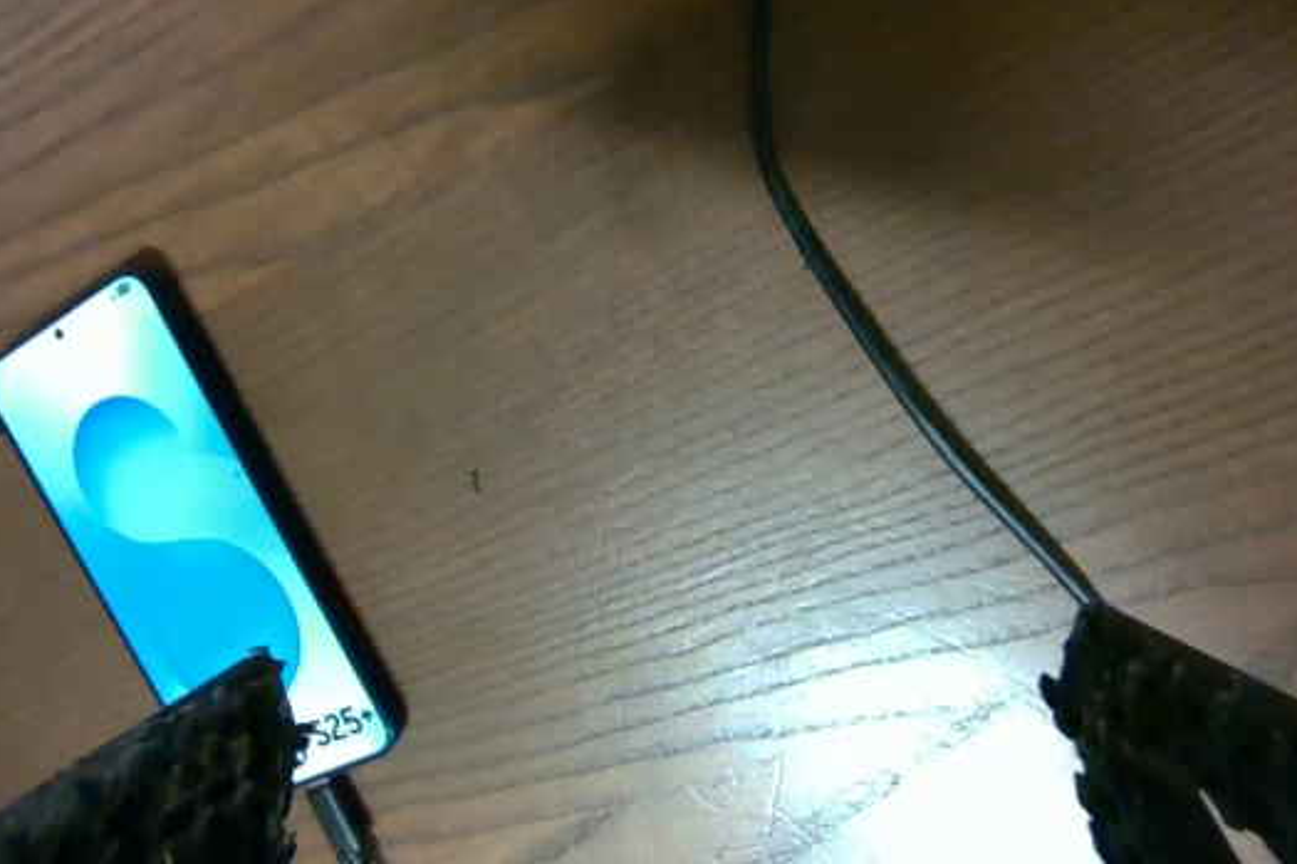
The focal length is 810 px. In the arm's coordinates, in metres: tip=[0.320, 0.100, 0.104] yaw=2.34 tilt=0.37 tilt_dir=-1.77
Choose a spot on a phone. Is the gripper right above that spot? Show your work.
Phone: at (112, 389)
Going straight down, the gripper lands at: (744, 496)
Error right in the picture ≈ -0.181 m
Error up in the picture ≈ 0.025 m
Picture right, in the arm's axes = (cos(yaw), sin(yaw)) = (cos(2.34), sin(2.34)) = (-0.696, 0.718)
Picture up, in the arm's axes = (-sin(yaw), cos(yaw)) = (-0.718, -0.696)
Move = error right × picture right + error up × picture up = -0.181 × (-0.696, 0.718) + 0.025 × (-0.718, -0.696) = (0.108, -0.147) m
Target = tip + move = (0.320, 0.100) + (0.108, -0.147) = (0.428, -0.047) m
Distance to move = √(0.108² + (-0.147)²) = 0.182 m
Lined up (within 0.02 m)? 0.182 ≥ 0.02, so no
